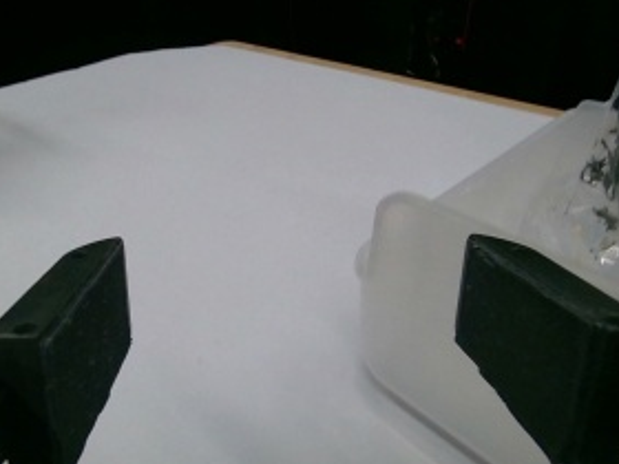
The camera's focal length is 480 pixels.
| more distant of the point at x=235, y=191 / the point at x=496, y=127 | The point at x=496, y=127. |
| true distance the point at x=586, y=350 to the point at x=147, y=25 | 56.2in. |
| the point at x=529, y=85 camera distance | 67.7in. |
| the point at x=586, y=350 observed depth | 2.8in. |
